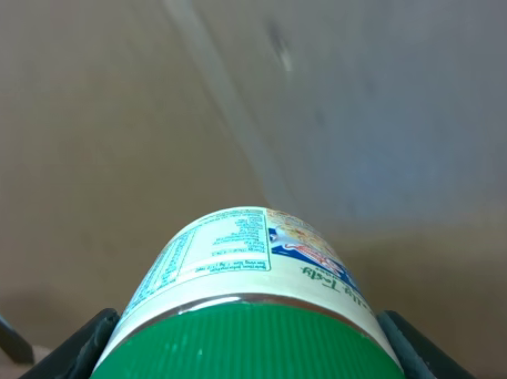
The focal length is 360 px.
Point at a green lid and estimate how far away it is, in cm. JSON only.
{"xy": [249, 350], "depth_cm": 5.9}
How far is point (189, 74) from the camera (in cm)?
18.7
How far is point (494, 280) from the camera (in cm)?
18.3
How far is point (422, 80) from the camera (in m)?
0.148
